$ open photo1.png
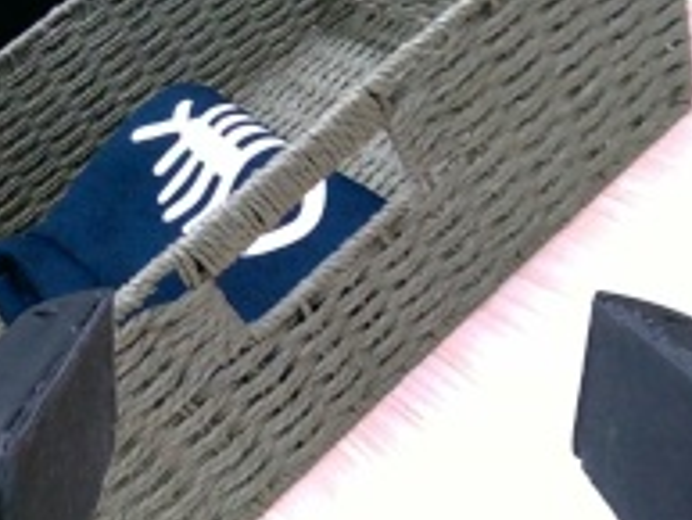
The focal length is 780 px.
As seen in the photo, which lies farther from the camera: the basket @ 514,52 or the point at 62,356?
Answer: Between the basket @ 514,52 and the point at 62,356, the object deeper in the scene is the basket @ 514,52.
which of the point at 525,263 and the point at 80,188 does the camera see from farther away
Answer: Between the point at 525,263 and the point at 80,188, the one lying at greater depth is the point at 80,188.
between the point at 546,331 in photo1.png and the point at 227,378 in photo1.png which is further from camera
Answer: Between the point at 546,331 in photo1.png and the point at 227,378 in photo1.png, the one lying at greater depth is the point at 546,331 in photo1.png.
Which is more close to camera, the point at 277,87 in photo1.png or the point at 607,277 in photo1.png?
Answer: For the point at 277,87 in photo1.png versus the point at 607,277 in photo1.png, closer to the camera is the point at 607,277 in photo1.png.
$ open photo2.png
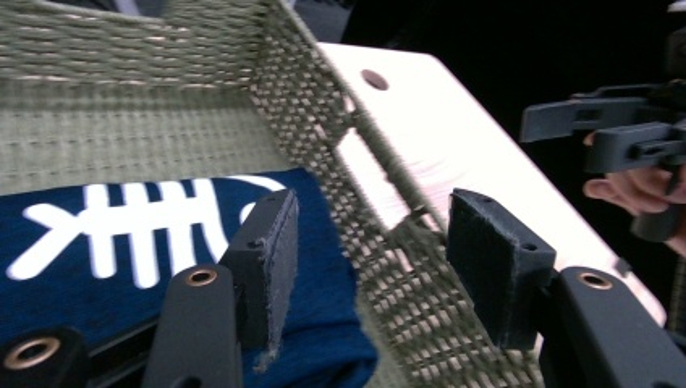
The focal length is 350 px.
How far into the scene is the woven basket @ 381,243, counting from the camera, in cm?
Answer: The camera depth at the woven basket @ 381,243 is 26.0cm.
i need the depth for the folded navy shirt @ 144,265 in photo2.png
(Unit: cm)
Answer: The camera depth at the folded navy shirt @ 144,265 in photo2.png is 19.1cm.
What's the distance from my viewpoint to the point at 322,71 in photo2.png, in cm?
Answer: Seen from the camera, the point at 322,71 in photo2.png lies at a depth of 27.5cm.
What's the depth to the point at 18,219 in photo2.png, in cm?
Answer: Measured from the camera, the point at 18,219 in photo2.png is 16.8cm away.
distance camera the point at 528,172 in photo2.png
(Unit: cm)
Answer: Seen from the camera, the point at 528,172 in photo2.png lies at a depth of 60.7cm.
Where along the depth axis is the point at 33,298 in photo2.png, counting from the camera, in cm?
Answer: The camera is separated from the point at 33,298 in photo2.png by 15.8cm.
